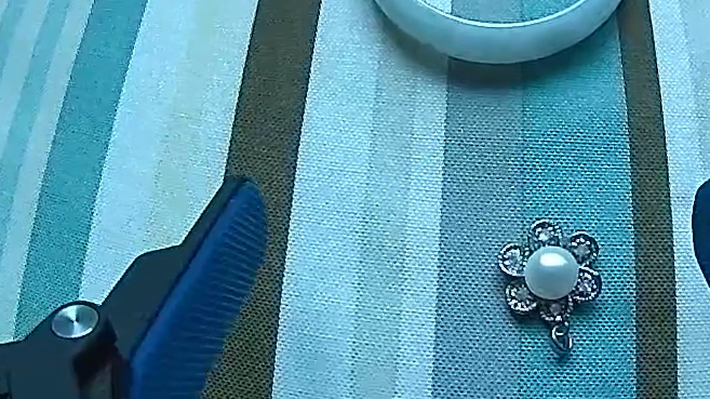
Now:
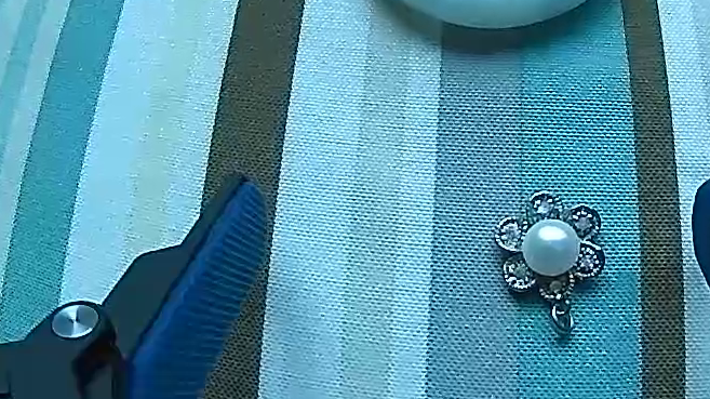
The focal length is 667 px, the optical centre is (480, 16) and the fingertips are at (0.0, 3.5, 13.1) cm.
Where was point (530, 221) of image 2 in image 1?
[532, 248]
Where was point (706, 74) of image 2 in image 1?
[699, 108]
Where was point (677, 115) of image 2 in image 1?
[671, 147]
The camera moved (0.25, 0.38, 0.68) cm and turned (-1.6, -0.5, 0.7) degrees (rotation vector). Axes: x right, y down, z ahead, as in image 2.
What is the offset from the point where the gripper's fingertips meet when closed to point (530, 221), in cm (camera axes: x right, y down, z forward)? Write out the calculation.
Same point in image 1: (532, 248)
Lens distortion: small
With the camera's turn undone = (532, 248) rotated by (1.6, 0.5, -0.7) degrees = (540, 227)
Shift in x = 540 - 530 = 10 px
Pixels from centre = 540 - 480 = 60 px
Depth = (focal length * move right - pixels from centre * move ahead) / shift = (667 * 0.25 - 60 * 0.68) / 10 = (166.75 - 40.8) / 10 = 125.95 / 10 = 12.6 cm
Right of the camera = (x - centre x) * depth / focal length = (530 - 480) * 12.6 / 667 = 0.9 cm
Down from the camera = (y - centre y) * depth / focal length = (221 - 16) * 12.6 / 667 = 3.9 cm
From the fingertips = (right, down, depth) - fingertips = (0.9, 3.9, 12.6) - (0.0, 3.5, 13.1) = (0.9, 0.4, -0.5) cm
Is that point where the fingertips would close? yes
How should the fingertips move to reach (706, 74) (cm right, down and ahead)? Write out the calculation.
Same point in image 1: (699, 108)
Lens distortion: too large to triangulate
Estimated depth ≈ 14.1 cm
Right of the camera ≈ 5.0 cm
Down from the camera ≈ 1.3 cm
From the fingertips = (right, down, depth) - fingertips = (5.0, 1.3, 14.1) - (0.0, 3.5, 13.1) = (5.0, -2.2, 1.0) cm
Is that point where the fingertips would close? no
